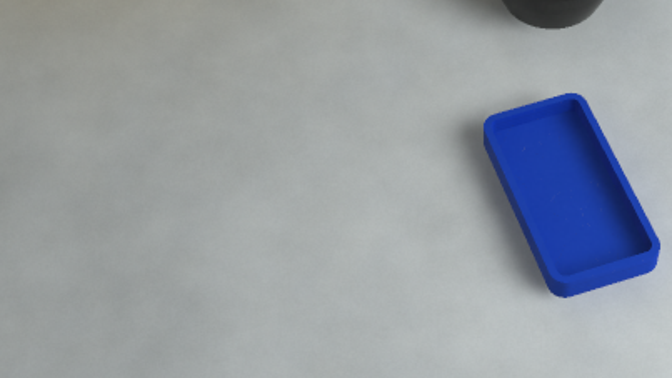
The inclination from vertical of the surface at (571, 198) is 90°.
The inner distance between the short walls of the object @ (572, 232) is 8 cm.
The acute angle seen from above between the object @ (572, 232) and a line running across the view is 74°.
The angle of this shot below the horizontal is 55°.
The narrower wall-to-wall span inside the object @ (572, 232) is 4 cm.
